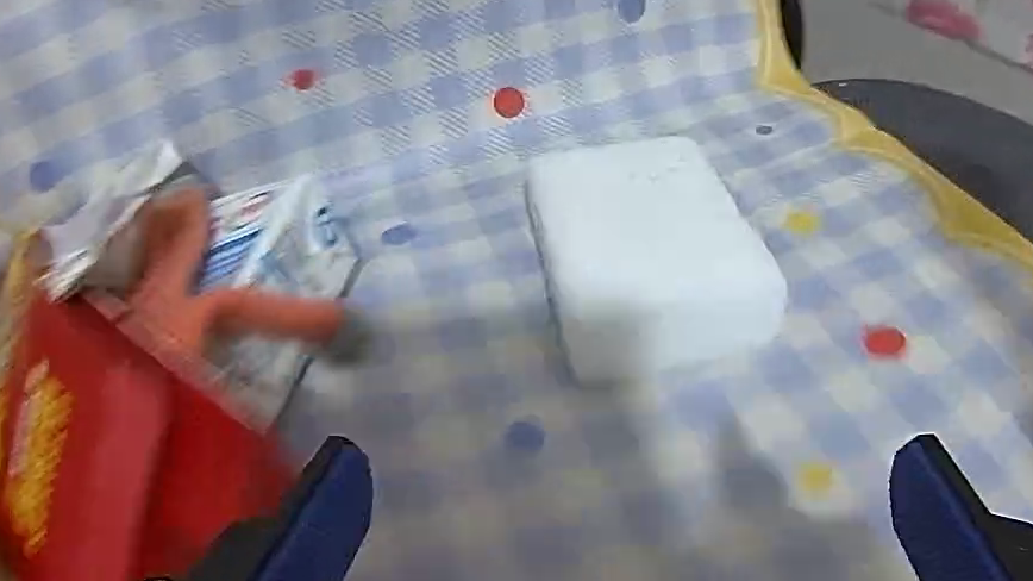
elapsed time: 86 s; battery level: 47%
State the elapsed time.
86 s

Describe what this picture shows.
A gripper's two dark blue fingers reach over a blue and white checked cloth with coloured dots, where a white rounded block lies to the right of a red package, a crumpled white and blue wrapper and a blurry orange object.

At what distance from the camera does the red packet seen at x=86, y=466 appear (cm)? Number only.
12.5

Teleop here, how wide is the white foam block seen at x=657, y=263 so I can set the jaws (cm)? Number only.
7.1

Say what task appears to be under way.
Handling items on a tabletop

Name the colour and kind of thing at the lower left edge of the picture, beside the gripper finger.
A red package with yellow markings

Find the distance between the white foam block seen at x=657, y=263 and the camera. Use cm. Number only.
23.2

